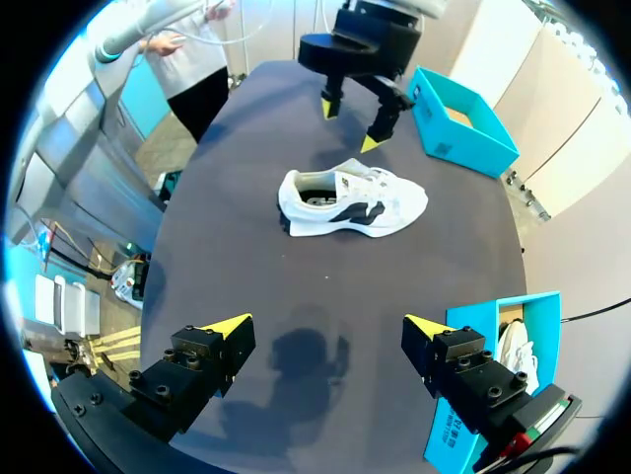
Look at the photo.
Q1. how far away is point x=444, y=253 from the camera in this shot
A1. ~40 centimetres

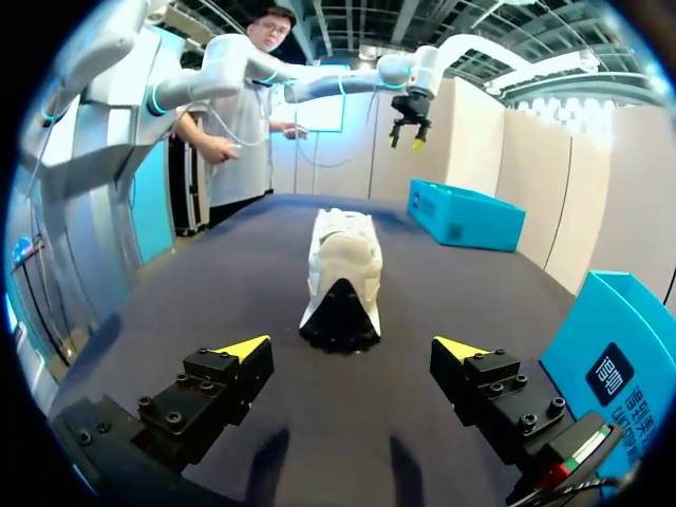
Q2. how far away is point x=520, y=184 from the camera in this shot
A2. ~166 centimetres

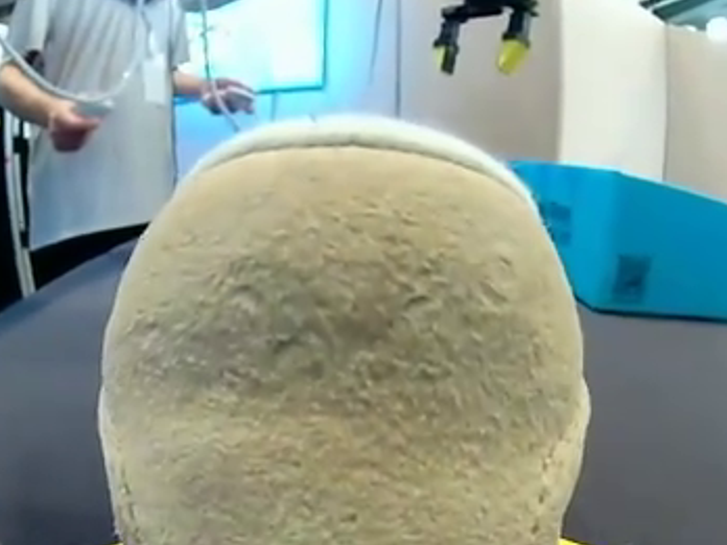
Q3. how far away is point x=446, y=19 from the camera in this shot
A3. ~49 centimetres

